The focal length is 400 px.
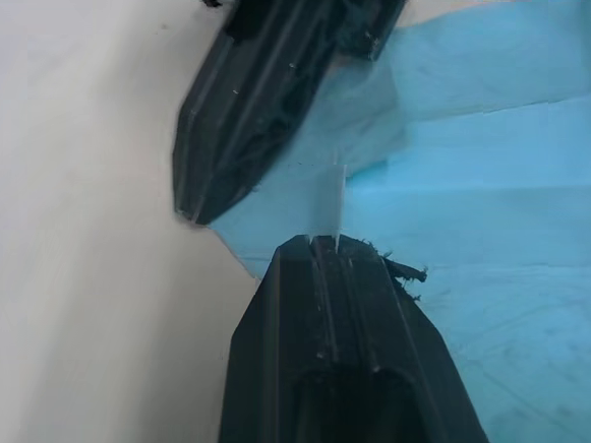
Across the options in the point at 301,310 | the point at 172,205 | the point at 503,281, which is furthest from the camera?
the point at 172,205

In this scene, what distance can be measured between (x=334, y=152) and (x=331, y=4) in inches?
1.61

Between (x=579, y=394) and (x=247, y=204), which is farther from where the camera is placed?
(x=247, y=204)

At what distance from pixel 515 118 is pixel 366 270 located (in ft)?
0.246

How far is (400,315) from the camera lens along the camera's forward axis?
0.064 meters

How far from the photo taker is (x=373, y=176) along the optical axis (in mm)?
108

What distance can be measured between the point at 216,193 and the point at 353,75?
2.36 inches

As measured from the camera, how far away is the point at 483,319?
0.086 metres

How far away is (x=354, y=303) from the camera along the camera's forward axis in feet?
0.212

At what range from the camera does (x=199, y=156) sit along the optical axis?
4.29 inches

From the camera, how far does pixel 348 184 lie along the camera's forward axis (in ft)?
0.354

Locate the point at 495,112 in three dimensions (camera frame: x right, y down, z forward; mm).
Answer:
(58, -32, 116)

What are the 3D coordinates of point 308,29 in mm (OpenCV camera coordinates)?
(4, -52, 107)

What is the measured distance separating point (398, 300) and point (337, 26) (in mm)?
82

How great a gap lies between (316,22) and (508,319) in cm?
8.8

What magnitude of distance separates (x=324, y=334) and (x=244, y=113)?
6.8cm

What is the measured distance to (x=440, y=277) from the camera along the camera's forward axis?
93mm

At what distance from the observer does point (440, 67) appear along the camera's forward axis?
12.8cm

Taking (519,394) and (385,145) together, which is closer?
(519,394)

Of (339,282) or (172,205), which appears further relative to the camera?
(172,205)

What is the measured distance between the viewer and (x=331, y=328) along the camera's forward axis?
6.1cm

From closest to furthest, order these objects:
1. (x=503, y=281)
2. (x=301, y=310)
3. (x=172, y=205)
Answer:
(x=301, y=310) < (x=503, y=281) < (x=172, y=205)

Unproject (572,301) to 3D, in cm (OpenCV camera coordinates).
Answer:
(5.8, 1.7, 8.4)
